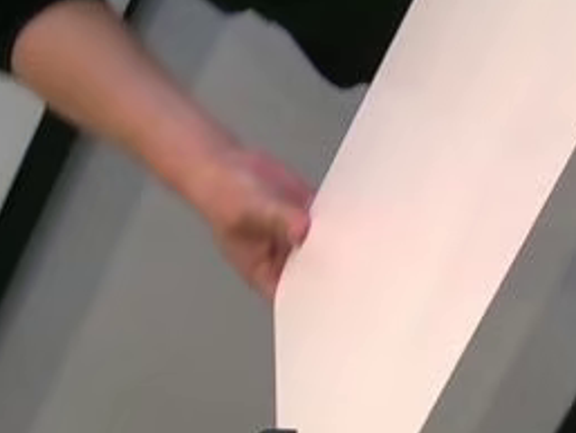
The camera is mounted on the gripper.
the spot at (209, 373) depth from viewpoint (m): 1.5
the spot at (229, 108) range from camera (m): 1.4
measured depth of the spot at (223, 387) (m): 1.5
